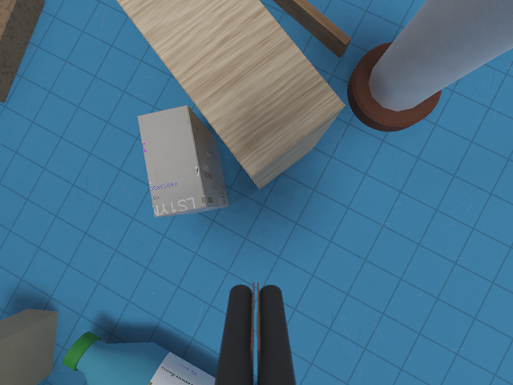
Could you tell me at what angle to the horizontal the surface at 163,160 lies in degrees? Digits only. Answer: 0
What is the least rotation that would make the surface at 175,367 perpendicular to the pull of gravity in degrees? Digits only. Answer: 86
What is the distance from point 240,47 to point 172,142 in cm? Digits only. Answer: 7.8
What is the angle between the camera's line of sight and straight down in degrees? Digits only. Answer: 4
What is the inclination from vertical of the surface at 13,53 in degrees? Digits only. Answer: 0
